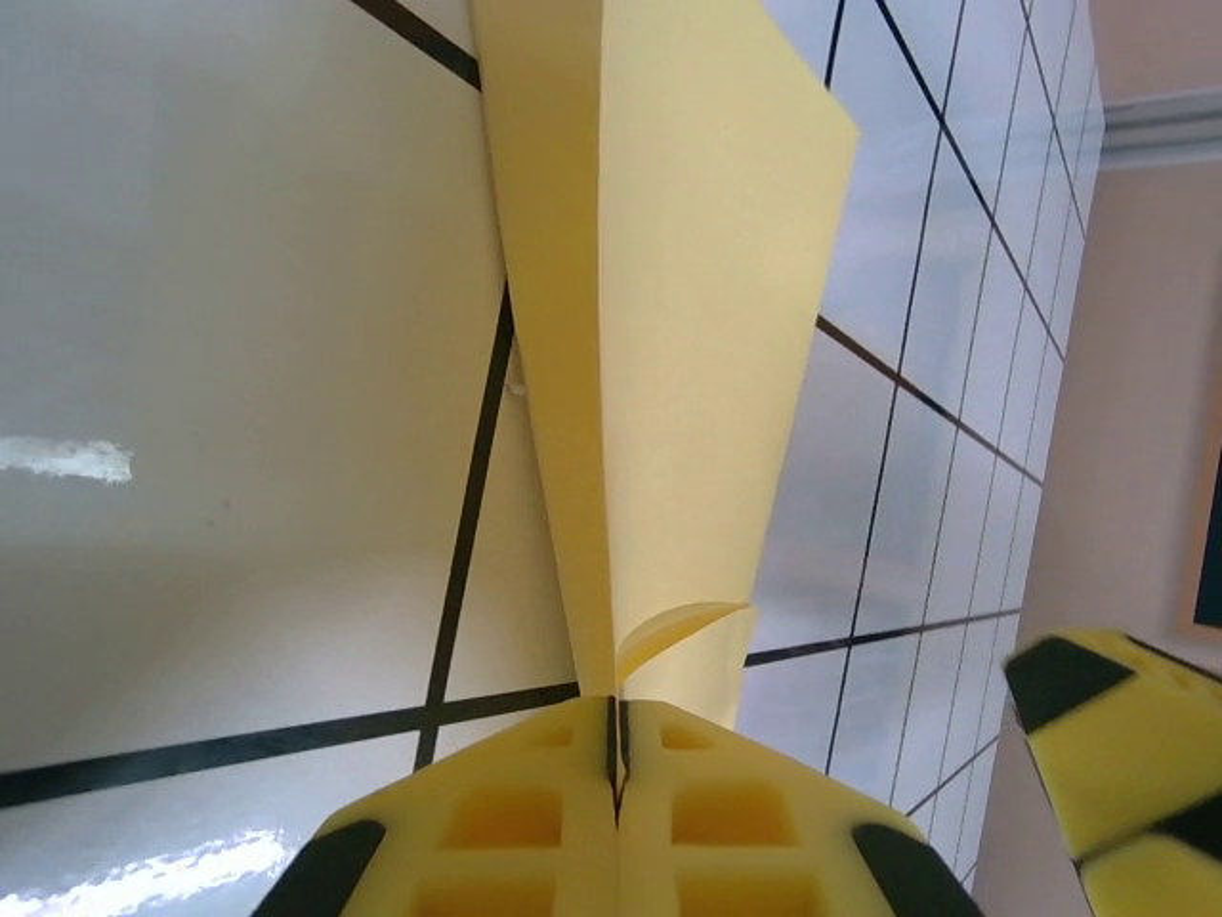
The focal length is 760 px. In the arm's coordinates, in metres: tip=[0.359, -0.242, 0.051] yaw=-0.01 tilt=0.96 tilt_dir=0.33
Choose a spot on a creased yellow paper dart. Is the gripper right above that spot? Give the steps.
Creased yellow paper dart: pixel (650, 323)
Where the gripper would land: (407, 653)
Offset right in the image ≈ 0.055 m
Offset up in the image ≈ 0.051 m
Image right, in the arm's axes = (cos(yaw), sin(yaw)) = (cos(-0.01), sin(-0.01)) = (1.000, -0.010)
Image up, in the arm's axes = (-sin(yaw), cos(yaw)) = (0.010, 1.000)
Move = offset right × image right + offset up × image up = 0.055 × (1.000, -0.010) + 0.051 × (0.010, 1.000) = (0.056, 0.050) m
New position = tip + move = (0.359, -0.242) + (0.056, 0.050) = (0.415, -0.192) m
Distance to move = √(0.056² + 0.050²) = 0.075 m
Lined up (within 0.02 m)? 0.075 ≥ 0.02, so no
